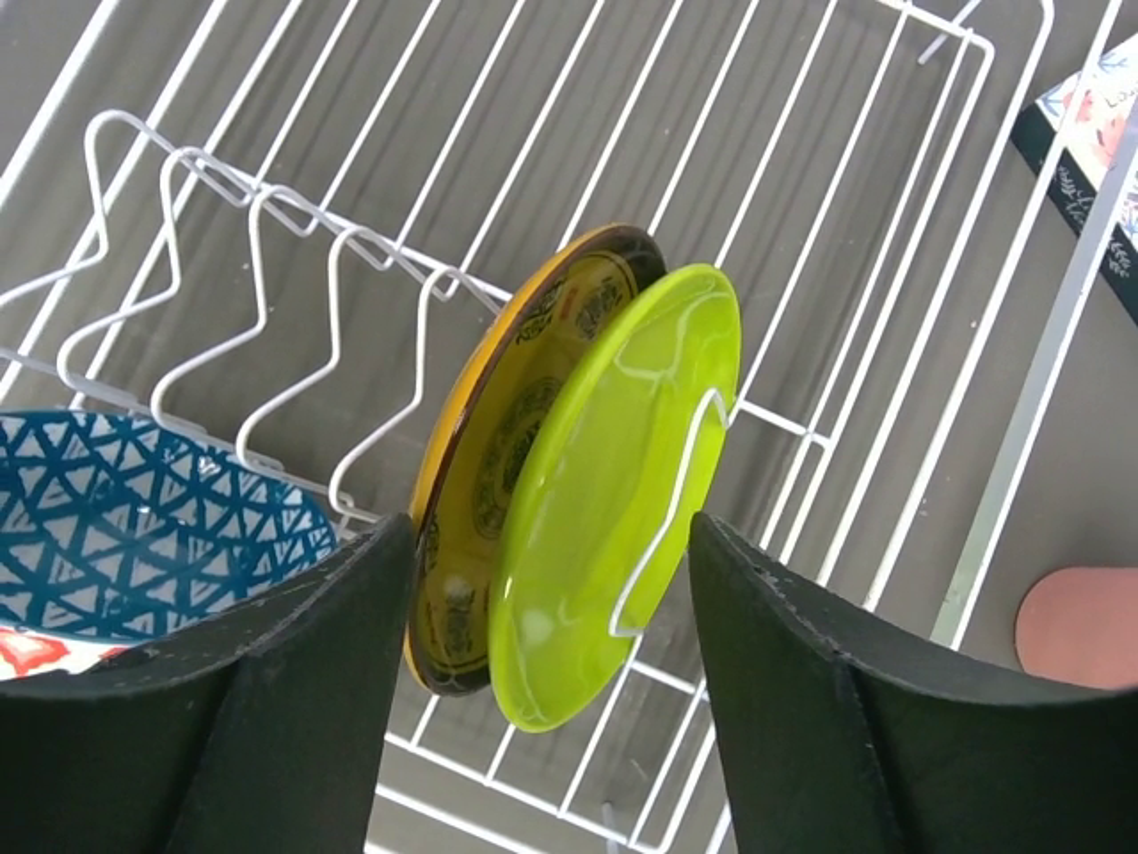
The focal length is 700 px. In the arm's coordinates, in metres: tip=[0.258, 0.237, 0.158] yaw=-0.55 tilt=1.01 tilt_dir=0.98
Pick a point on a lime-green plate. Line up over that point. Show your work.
Lime-green plate: pixel (594, 484)
Spot straight below the gripper: (547, 527)
Error right in the picture ≈ 0.014 m
Error up in the picture ≈ 0.012 m
Picture right, in the arm's axes = (cos(yaw), sin(yaw)) = (cos(-0.55), sin(-0.55)) = (0.853, -0.523)
Picture up, in the arm's axes = (-sin(yaw), cos(yaw)) = (0.523, 0.853)
Move = error right × picture right + error up × picture up = 0.014 × (0.853, -0.523) + 0.012 × (0.523, 0.853) = (0.018, 0.003) m
New position = tip + move = (0.258, 0.237) + (0.018, 0.003) = (0.276, 0.240) m
Distance to move = √(0.018² + 0.003²) = 0.018 m
Already lined up (within 0.02 m)? 0.018 < 0.02, so yes
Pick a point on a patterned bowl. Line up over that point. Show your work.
Patterned bowl: pixel (136, 525)
Spot straight below the gripper: (547, 527)
Error right in the picture ≈ -0.143 m
Error up in the picture ≈ 0.000 m
Picture right, in the arm's axes = (cos(yaw), sin(yaw)) = (cos(-0.55), sin(-0.55)) = (0.853, -0.523)
Picture up, in the arm's axes = (-sin(yaw), cos(yaw)) = (0.523, 0.853)
Move = error right × picture right + error up × picture up = -0.143 × (0.853, -0.523) + 0.000 × (0.523, 0.853) = (-0.122, 0.075) m
New position = tip + move = (0.258, 0.237) + (-0.122, 0.075) = (0.136, 0.312) m
Distance to move = √((-0.122)² + 0.075²) = 0.143 m
Already lined up (within 0.02 m)? 0.143 ≥ 0.02, so no
